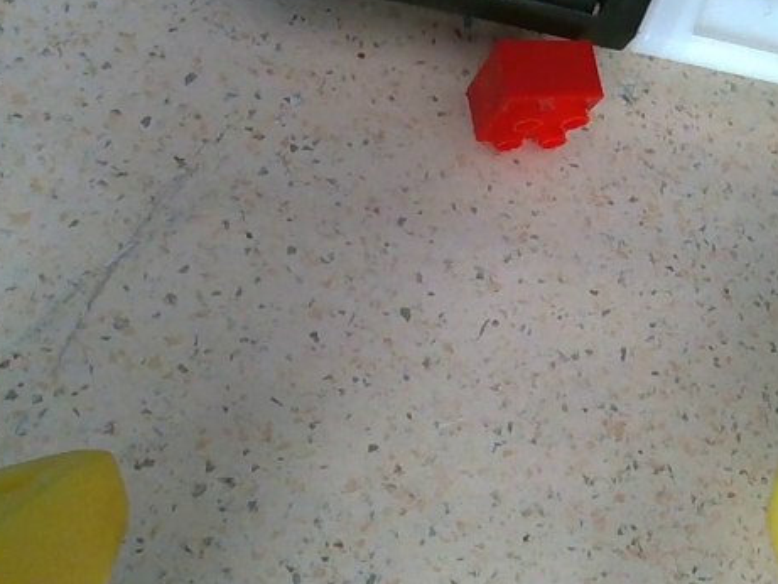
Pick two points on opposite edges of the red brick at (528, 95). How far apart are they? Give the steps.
True size ~ 4.4 cm
Edges: (466, 95), (603, 95)
Size in pixels = 603 - 466 = 137 px
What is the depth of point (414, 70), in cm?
21.9
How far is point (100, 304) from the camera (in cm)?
17.8
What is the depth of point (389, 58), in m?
0.218
